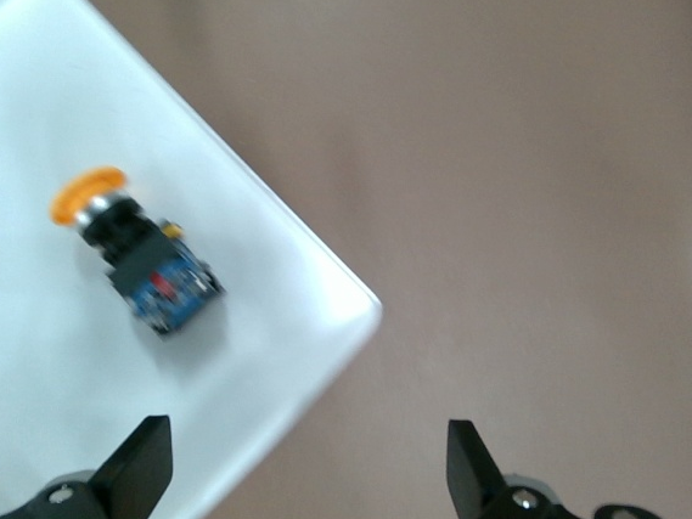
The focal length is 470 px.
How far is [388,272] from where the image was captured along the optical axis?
0.449 m

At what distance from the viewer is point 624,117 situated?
463 mm

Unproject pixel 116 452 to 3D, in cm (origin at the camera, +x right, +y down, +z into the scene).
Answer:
(-6.2, 5.2, 12.5)

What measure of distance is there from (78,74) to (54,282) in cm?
11.3

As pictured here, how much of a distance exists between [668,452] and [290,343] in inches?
16.29

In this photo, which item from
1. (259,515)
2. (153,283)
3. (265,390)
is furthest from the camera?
(259,515)

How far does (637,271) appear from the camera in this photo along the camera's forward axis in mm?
454

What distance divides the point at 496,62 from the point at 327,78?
0.168 m

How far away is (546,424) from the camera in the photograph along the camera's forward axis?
442 millimetres

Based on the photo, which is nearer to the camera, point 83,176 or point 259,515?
point 83,176

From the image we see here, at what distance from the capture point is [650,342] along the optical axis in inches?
17.69

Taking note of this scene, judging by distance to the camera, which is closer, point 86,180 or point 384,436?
point 86,180

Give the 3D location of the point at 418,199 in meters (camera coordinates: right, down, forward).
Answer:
(0.070, -0.057, 0.454)

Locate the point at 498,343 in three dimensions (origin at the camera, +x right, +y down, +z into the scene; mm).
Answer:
(144, 80, 446)

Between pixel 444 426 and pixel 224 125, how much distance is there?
0.355m

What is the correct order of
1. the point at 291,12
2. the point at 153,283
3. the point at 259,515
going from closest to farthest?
the point at 153,283 → the point at 259,515 → the point at 291,12

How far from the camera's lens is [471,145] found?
1.504ft

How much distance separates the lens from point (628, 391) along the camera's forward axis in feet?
1.462

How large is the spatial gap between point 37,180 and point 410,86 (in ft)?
1.104

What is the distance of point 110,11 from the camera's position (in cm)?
46.1

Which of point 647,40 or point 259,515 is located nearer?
point 259,515

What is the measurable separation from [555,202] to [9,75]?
439 mm

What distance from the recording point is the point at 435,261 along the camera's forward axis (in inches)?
17.72
